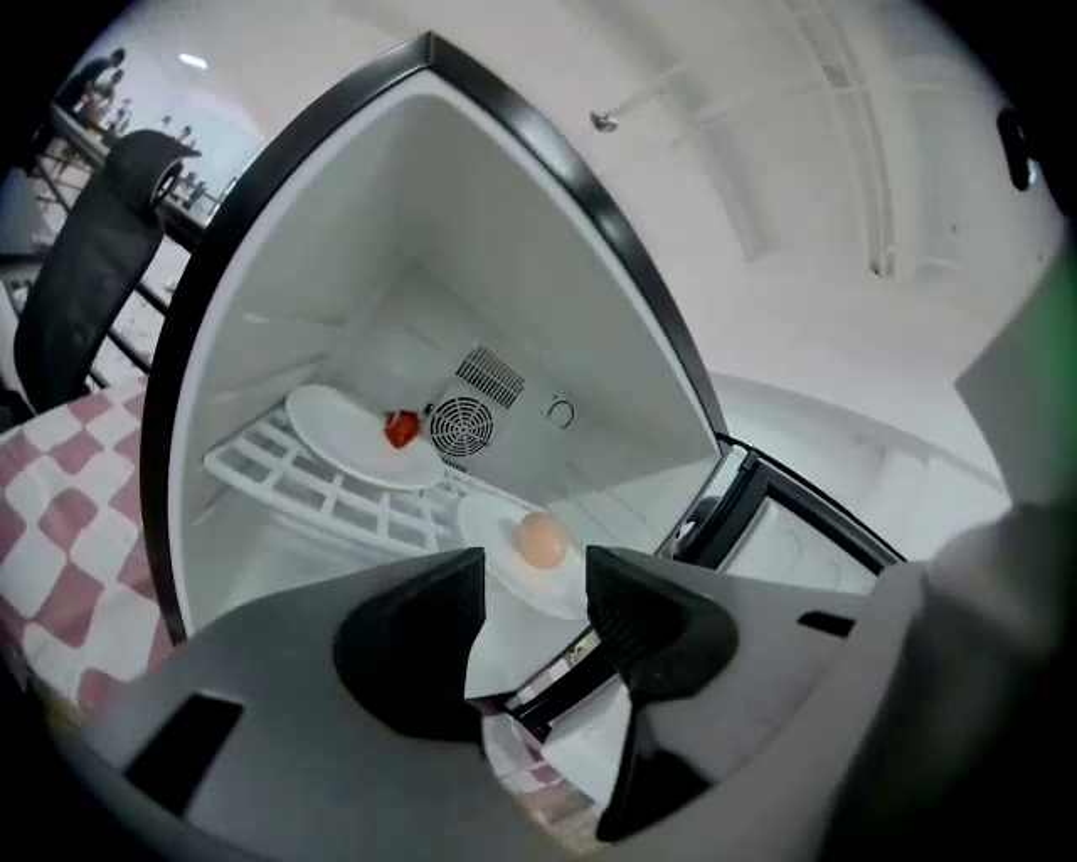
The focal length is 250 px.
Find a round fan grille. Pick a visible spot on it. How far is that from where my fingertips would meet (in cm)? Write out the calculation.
Where the fingertips would meet: pixel (555, 545), depth ≈ 11.0 cm
Round fan grille: pixel (460, 425), depth ≈ 30.6 cm
Ahead = object depth − fingertip depth = 30.6 − 11.0 = 19.6 cm
Right of the fingertips ≈ -10.4 cm
Down from the fingertips ≈ -5.8 cm
Total distance = √(ahead² + right² + down²) = √(19.6² + (-10.4)² + (-5.8)²) = 22.9 cm
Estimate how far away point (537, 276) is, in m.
0.149
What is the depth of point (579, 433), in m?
0.393
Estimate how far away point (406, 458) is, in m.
0.222
